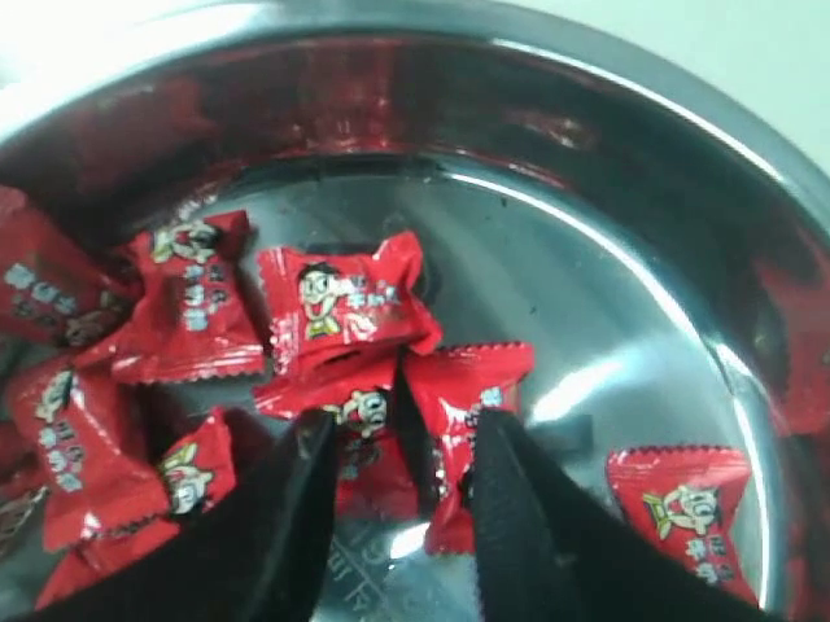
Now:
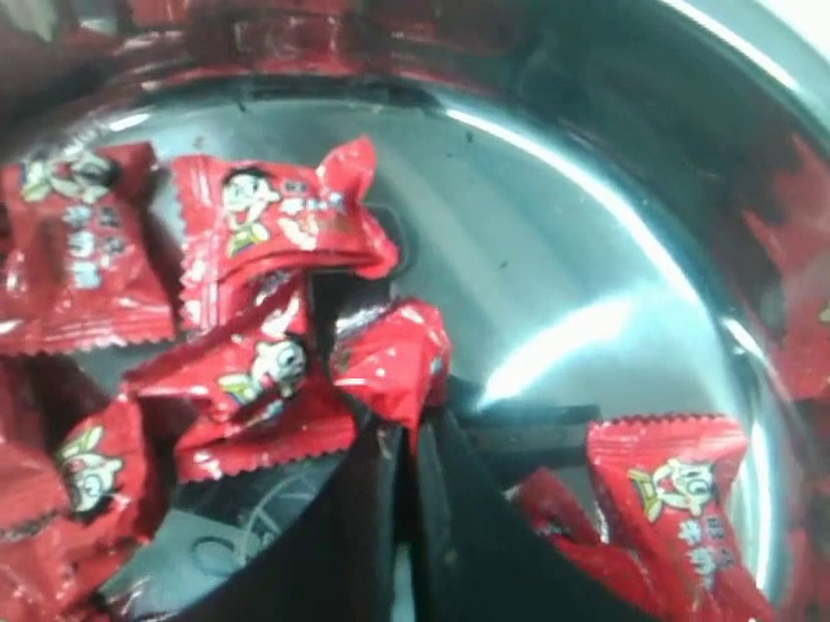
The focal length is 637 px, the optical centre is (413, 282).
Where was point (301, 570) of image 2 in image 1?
on the gripper
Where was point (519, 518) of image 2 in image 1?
on the gripper
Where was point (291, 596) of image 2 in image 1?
on the gripper
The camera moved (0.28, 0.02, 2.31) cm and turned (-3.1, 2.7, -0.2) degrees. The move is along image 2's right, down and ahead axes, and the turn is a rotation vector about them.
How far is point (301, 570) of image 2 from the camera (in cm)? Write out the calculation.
Same point in image 1: it moves with the camera, so can't triangulate
Depth: about 6.7 cm
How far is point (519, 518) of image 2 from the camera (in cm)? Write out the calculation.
Same point in image 1: it moves with the camera, so can't triangulate
Depth: about 8.0 cm
